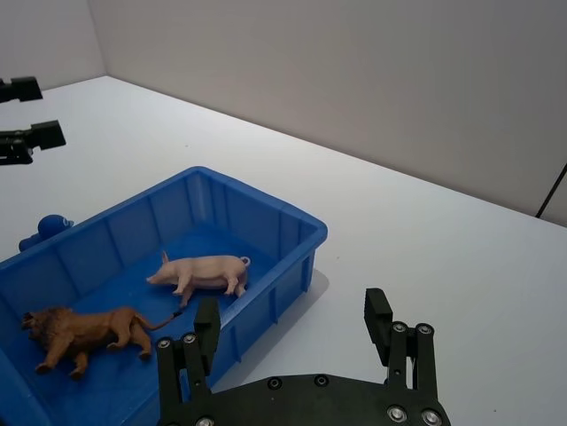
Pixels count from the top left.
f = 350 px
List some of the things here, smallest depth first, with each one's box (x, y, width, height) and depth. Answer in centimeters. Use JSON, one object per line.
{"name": "brown lion figurine", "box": [21, 307, 161, 73], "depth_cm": 25.9}
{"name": "pink pig figurine", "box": [146, 251, 105, 56], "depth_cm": 31.7}
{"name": "blue plastic bin", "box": [0, 167, 327, 259], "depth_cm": 33.1}
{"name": "blue toy", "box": [19, 215, 55, 37], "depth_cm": 35.2}

